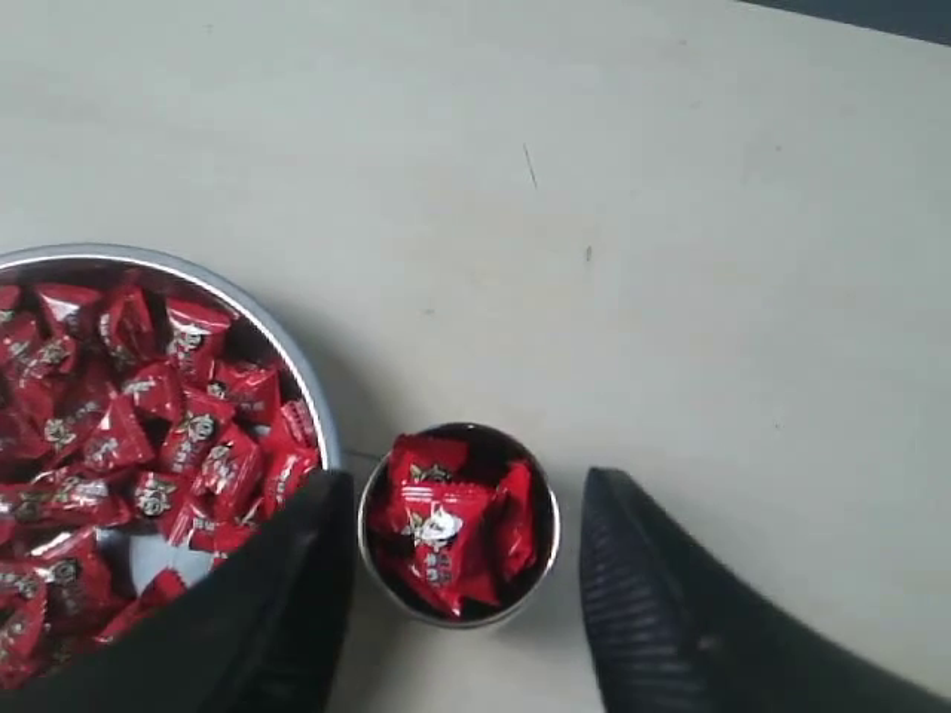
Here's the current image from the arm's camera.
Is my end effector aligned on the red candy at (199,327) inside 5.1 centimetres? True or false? false
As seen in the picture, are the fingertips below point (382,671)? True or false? False.
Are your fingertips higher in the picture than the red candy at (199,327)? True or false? False.
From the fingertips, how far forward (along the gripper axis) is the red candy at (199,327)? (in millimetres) Approx. 198 millimetres.
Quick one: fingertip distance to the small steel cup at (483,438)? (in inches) About 5.2 inches.
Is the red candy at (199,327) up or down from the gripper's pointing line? Down.
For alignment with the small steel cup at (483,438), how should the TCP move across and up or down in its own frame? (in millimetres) Right: 5 millimetres and down: 52 millimetres.
